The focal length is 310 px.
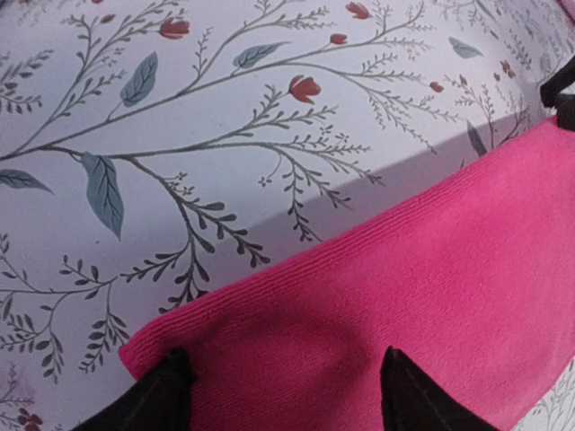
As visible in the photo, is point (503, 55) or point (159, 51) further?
point (503, 55)

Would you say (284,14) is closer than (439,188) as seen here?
No

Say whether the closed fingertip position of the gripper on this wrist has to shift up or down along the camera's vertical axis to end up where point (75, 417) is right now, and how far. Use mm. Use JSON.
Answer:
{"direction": "down", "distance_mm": 35}

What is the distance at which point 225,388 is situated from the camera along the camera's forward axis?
9.2 cm

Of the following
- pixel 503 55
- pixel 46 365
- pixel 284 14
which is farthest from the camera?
pixel 503 55

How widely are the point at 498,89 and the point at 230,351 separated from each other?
0.221 m

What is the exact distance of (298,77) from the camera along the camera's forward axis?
0.442 ft

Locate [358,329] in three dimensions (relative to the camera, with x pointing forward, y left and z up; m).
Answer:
(0.102, -0.026, -0.042)

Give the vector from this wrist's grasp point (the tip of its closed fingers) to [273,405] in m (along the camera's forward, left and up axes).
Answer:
(-0.001, 0.004, -0.016)

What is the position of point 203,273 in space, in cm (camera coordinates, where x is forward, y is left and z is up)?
(11.0, 3.0, -2.3)

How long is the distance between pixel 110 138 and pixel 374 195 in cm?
11.7

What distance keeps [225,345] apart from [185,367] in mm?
16

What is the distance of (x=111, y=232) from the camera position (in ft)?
0.351

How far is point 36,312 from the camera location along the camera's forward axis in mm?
94

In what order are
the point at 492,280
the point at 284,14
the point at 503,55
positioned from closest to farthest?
the point at 492,280, the point at 284,14, the point at 503,55

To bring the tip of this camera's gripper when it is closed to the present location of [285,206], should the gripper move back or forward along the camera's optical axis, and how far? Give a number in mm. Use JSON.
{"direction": "forward", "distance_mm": 27}

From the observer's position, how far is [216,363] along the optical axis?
3.66 inches

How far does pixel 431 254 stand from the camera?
111mm

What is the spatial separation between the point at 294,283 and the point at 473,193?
0.090m

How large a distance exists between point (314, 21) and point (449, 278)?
0.477ft

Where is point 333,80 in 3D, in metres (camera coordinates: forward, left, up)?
(0.138, -0.024, 0.063)

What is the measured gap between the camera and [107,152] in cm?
11.3

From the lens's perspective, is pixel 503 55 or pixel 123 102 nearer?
pixel 123 102

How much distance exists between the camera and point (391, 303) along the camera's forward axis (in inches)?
4.15

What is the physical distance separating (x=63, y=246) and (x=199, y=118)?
0.258ft

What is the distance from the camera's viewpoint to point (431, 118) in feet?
0.473

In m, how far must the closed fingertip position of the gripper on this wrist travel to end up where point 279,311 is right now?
0.019
